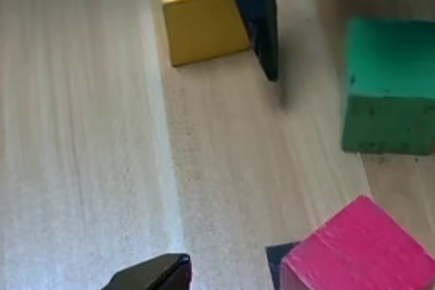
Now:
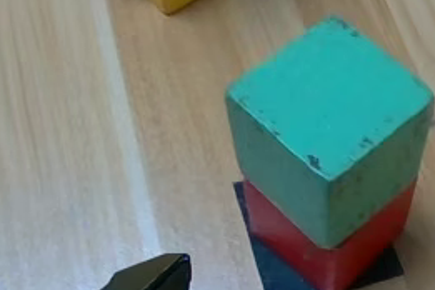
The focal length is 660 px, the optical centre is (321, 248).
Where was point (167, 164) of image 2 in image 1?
[204, 221]
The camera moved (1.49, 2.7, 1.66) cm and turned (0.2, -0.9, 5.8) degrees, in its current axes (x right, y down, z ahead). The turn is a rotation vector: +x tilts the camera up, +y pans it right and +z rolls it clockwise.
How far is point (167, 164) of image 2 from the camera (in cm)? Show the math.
Match in image 1: (204, 221)
Lens distortion: small
Without the rotation = (204, 221) rotated by (-0.2, 0.9, -5.8) degrees = (213, 235)
Disparity in y = 235 - 164 = 71 px
Pixels from centre = 235 - 248 = -13 px
Depth = (focal length * move down - pixels from centre * move ahead) / disparity = (660 * 2.7 - (-13) * 1.66) / 71 = (1782 - (-21.58)) / 71 = 1803.58 / 71 = 25.4 cm
